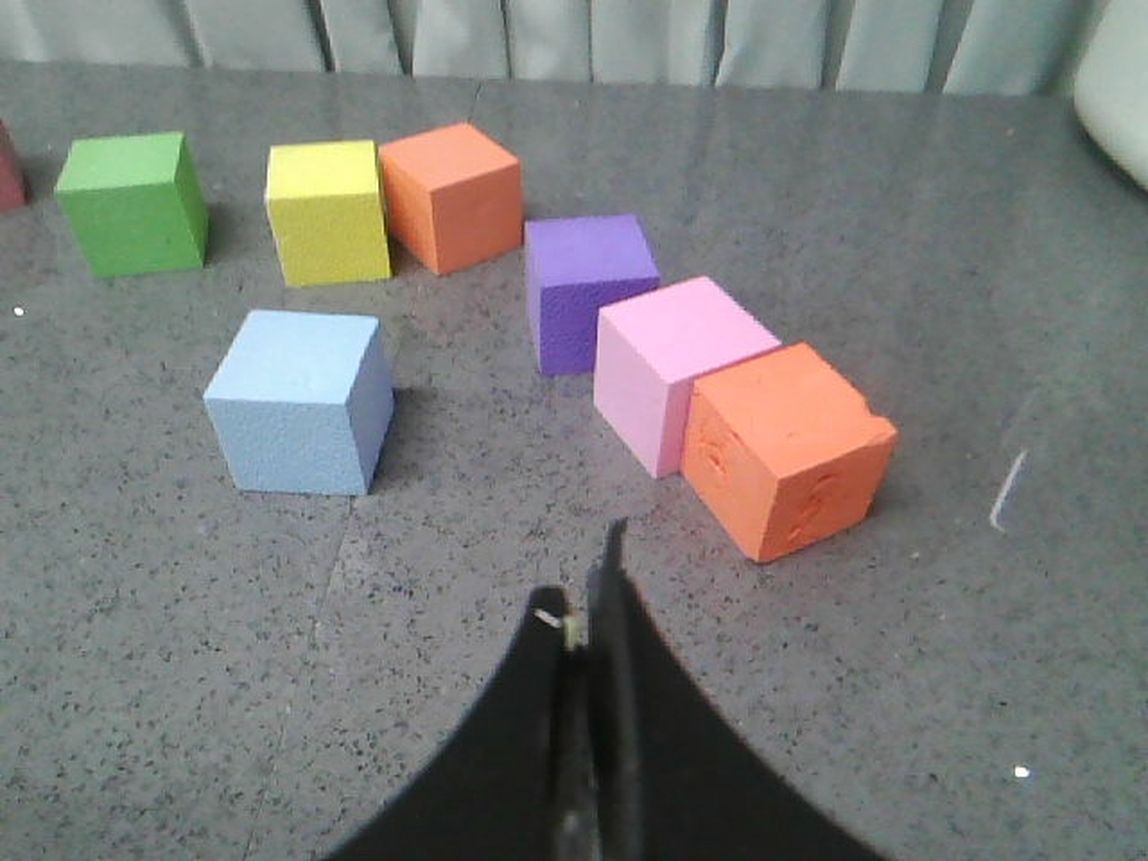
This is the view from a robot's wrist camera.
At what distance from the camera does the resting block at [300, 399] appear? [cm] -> 36.6
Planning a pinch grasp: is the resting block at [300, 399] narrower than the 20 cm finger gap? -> yep
